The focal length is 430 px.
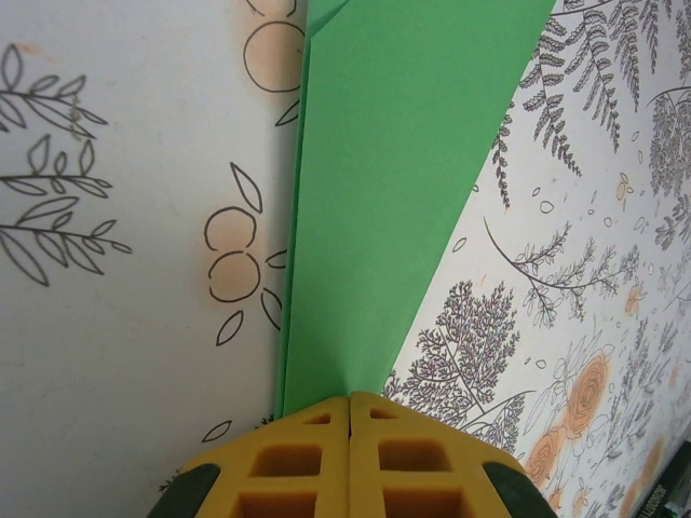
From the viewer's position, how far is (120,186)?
5.9 cm

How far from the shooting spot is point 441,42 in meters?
0.086

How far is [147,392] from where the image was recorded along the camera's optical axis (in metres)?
0.067

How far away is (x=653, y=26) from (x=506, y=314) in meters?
0.123

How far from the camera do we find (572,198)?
0.143 m

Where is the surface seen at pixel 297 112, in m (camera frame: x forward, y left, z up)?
(0.073, 0.007, 0.025)

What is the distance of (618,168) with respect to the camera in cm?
16.2

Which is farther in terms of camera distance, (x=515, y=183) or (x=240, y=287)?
(x=515, y=183)

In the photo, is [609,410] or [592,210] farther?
[609,410]

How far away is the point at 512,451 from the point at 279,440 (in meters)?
0.118

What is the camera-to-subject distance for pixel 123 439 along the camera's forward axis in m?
0.066

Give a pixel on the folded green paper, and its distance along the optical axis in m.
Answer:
[400, 183], 0.088 m

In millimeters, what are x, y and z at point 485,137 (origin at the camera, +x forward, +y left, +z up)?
(104, -35, 30)

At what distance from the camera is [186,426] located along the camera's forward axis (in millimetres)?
72

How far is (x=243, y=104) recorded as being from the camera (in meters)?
0.067

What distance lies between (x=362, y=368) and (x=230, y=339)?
0.033m

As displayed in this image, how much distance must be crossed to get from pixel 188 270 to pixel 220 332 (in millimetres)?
13

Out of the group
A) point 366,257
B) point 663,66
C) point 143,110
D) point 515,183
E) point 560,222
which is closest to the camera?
point 143,110
